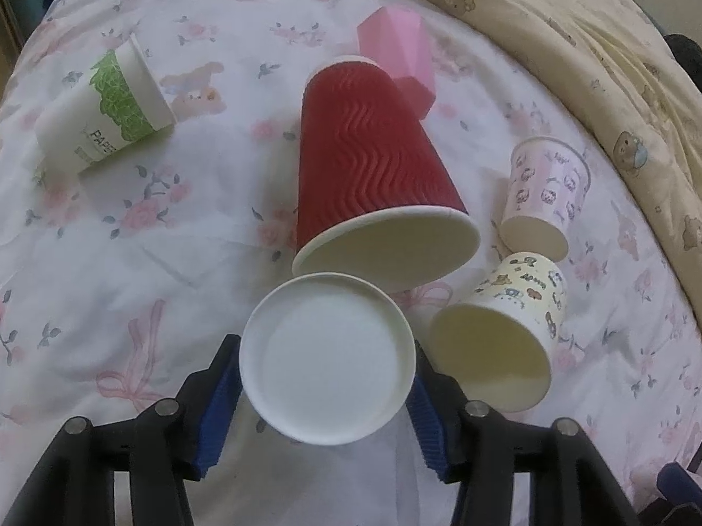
If the yellow patterned cup located at (494, 342) were knocked straight sideways toward the closer of the photo's left and right edges, which edge would it head for, left or right? Right.
A robot computes the horizontal offset from the yellow patterned cup located at (494, 342) to the white paper cup located at (328, 348) in image pixels, with x increasing rightward. Is that offset positive or negative? Negative.
